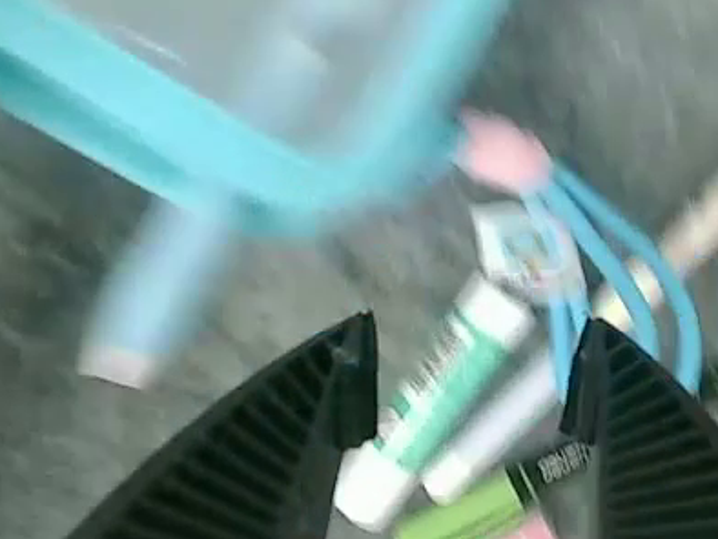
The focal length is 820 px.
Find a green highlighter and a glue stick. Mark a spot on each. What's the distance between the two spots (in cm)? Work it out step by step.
Green highlighter: at (494, 507), depth ≈ 26.2 cm
Glue stick: at (487, 325), depth ≈ 24.0 cm
Difference in the image plane ≈ 6.1 cm
Depth difference = 26.2 - 24.0 = 2.2 cm
Straight-line distance = sqrt(difference in the image plane^2 + depth difference^2) = sqrt(6.1^2 + 2.2^2) = 6.5 cm
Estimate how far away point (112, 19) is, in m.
0.244
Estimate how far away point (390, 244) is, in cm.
25.3
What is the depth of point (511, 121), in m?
0.251
